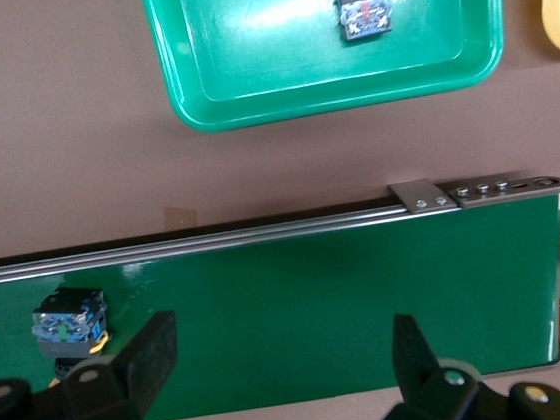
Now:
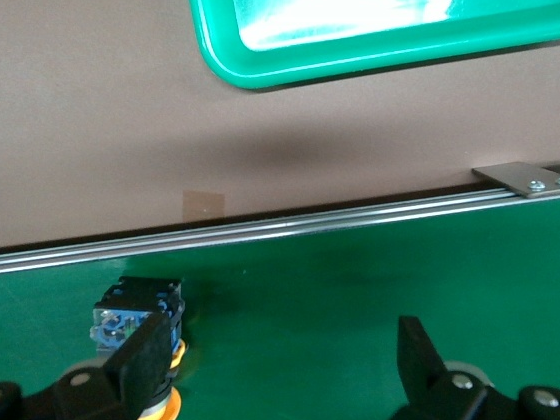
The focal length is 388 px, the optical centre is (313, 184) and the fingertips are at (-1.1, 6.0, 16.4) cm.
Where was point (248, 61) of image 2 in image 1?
[209, 113]
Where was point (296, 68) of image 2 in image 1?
[246, 117]
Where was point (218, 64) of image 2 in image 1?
[186, 116]
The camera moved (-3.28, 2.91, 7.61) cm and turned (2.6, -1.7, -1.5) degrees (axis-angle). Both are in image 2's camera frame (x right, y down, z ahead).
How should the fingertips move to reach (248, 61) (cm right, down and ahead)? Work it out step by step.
Same point in image 1: (209, 113)
Lens distortion: small
Corrected for the turn = (209, 113) rotated by (-2.6, 1.7, 1.5) degrees = (224, 129)
Parallax in y = 129 − 61 = 68 px
Pixels from centre = 129 − 184 = -55 px
Depth = (focal length × move down − pixels from centre × move ahead) ÷ parallax = (388 × 2.91 − (-55) × 7.61) ÷ 68 = (1129.08 − (-418.55)) ÷ 68 = 1547.63 ÷ 68 = 22.8 cm
Right of the camera = (x − centre x) × depth ÷ focal length = (248 − 313) × 22.8 ÷ 388 = -3.8 cm
Down from the camera = (y − centre y) × depth ÷ focal length = (61 − 184) × 22.8 ÷ 388 = -7.2 cm
From the fingertips = (right, down, depth) − fingertips = (-3.8, -7.2, 22.8) − (-1.1, 6.0, 16.4) = (-2.7, -13.2, 6.4) cm
Between the fingers? no
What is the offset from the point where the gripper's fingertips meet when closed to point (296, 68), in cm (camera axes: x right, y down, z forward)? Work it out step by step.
Same point in image 1: (246, 117)
Lens distortion: small
Corrected for the turn = (246, 117) rotated by (-2.6, 1.7, 1.5) degrees = (260, 134)
Parallax in y = 134 − 68 = 66 px
Pixels from centre = 134 − 184 = -50 px
Depth = (focal length × move down − pixels from centre × move ahead) ÷ parallax = (388 × 2.91 − (-50) × 7.61) ÷ 66 = (1129.08 − (-380.5)) ÷ 66 = 1509.58 ÷ 66 = 22.9 cm
Right of the camera = (x − centre x) × depth ÷ focal length = (296 − 313) × 22.9 ÷ 388 = -1.0 cm
Down from the camera = (y − centre y) × depth ÷ focal length = (68 − 184) × 22.9 ÷ 388 = -6.8 cm
From the fingertips = (right, down, depth) − fingertips = (-1.0, -6.8, 22.9) − (-1.1, 6.0, 16.4) = (0.1, -12.8, 6.5) cm
Between the fingers? no
